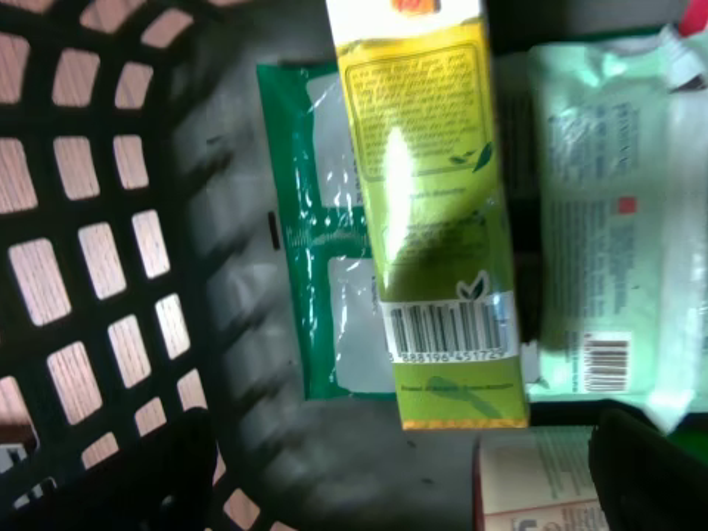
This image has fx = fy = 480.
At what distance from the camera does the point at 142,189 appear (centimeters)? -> 19.4 cm
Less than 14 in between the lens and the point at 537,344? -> yes
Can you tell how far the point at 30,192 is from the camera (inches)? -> 6.1 in
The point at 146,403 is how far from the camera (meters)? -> 0.192 m
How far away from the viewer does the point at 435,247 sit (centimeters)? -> 12.5 cm
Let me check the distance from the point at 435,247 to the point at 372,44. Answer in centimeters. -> 5.2 cm
